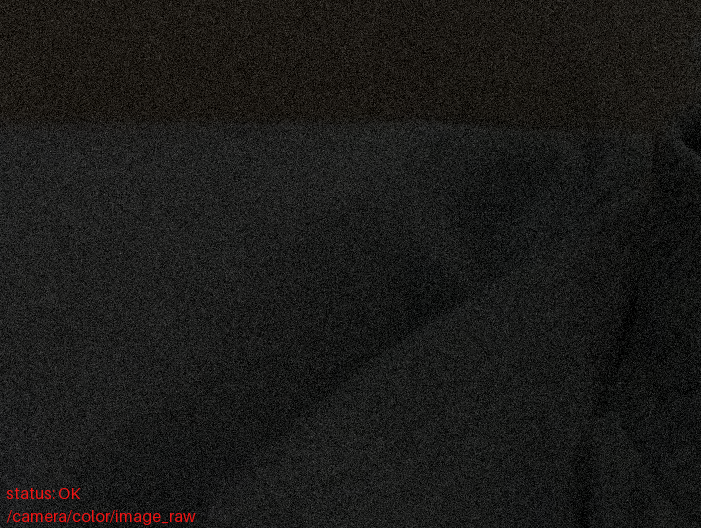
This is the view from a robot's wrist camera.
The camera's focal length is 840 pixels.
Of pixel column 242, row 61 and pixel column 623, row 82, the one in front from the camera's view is pixel column 242, row 61.
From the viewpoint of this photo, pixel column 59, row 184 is 14.1 cm away.
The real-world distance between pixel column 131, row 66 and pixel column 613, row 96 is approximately 26.8 cm.
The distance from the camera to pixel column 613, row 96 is 37.4 cm.
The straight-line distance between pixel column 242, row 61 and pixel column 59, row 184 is 6.9 cm.
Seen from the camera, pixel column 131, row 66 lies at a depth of 17.0 cm.
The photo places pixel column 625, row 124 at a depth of 37.7 cm.
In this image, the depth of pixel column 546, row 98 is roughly 31.5 cm.
